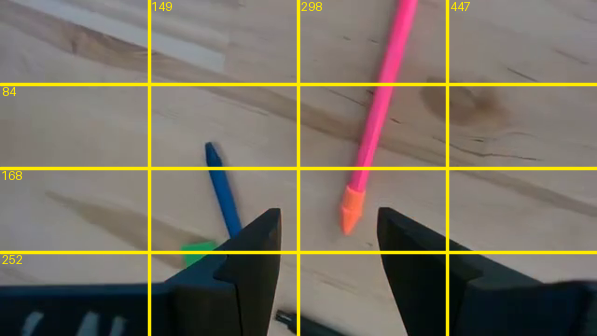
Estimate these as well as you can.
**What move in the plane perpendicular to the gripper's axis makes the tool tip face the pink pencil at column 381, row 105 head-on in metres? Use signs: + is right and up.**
0.024, 0.034

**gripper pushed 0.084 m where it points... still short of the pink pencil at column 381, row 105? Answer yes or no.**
no

